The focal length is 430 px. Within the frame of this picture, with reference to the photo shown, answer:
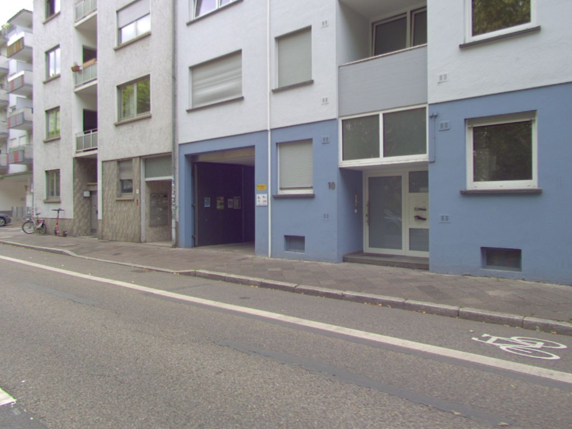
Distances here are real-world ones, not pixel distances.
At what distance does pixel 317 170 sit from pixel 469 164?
356 centimetres

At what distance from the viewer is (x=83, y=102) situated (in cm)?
1945

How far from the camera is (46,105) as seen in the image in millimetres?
20959

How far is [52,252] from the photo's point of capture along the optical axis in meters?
15.0

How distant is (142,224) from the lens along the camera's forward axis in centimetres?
1585

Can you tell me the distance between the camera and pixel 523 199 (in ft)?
25.2

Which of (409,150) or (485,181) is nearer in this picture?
(485,181)

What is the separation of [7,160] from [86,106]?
20372mm

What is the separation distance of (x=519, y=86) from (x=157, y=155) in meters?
11.3

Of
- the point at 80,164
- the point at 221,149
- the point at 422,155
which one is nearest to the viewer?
the point at 422,155

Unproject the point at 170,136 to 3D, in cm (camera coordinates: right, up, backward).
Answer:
(-388, 257, -1447)

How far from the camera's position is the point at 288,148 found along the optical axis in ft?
37.1

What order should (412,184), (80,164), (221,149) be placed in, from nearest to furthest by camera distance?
(412,184) < (221,149) < (80,164)

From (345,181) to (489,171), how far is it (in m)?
3.16

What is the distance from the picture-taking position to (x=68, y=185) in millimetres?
19468

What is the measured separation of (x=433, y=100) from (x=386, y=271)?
3560mm

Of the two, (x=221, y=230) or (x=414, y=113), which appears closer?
(x=414, y=113)

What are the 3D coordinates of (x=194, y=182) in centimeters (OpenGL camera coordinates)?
(-309, 106, -1462)

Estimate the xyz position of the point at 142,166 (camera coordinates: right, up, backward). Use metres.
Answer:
(-5.24, 1.70, -15.79)

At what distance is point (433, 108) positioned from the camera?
8.69m

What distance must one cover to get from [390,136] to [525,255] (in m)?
3.50

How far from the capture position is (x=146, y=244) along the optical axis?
15855mm

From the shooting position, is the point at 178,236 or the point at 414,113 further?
the point at 178,236
